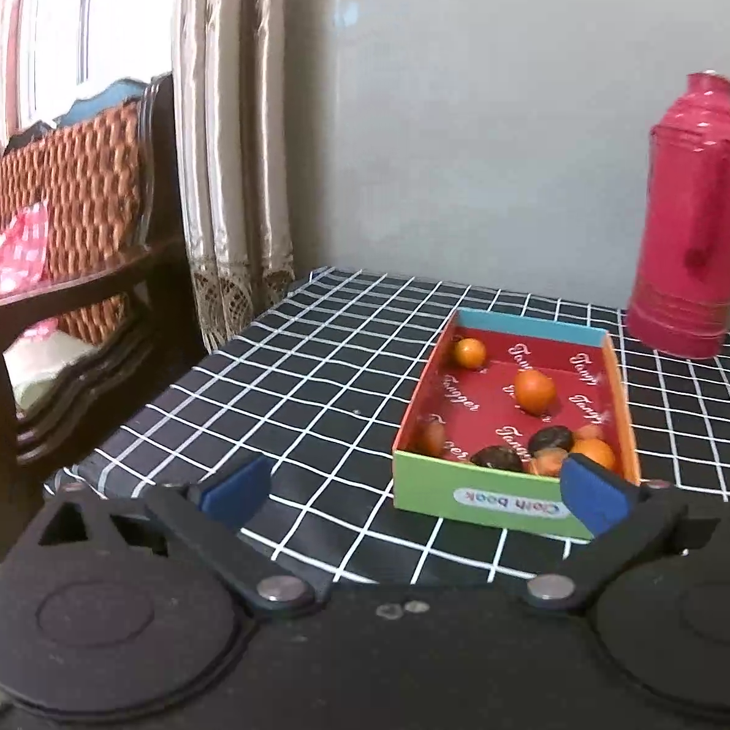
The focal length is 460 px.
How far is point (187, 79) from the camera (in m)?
0.552
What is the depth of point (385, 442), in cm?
37.3
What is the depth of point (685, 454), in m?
0.355
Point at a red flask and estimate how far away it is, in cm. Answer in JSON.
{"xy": [706, 155], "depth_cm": 38.4}
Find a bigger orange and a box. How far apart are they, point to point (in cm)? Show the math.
Bigger orange: pixel (532, 388), depth ≈ 39.6 cm
Box: pixel (478, 410), depth ≈ 41.2 cm
Offset in the image plane ≈ 5.1 cm
Depth offset = 41.2 - 39.6 = 1.6 cm
Straight-line distance = √(offset in the image plane² + depth offset²) = √(5.1² + 1.6²) = 5.3 cm
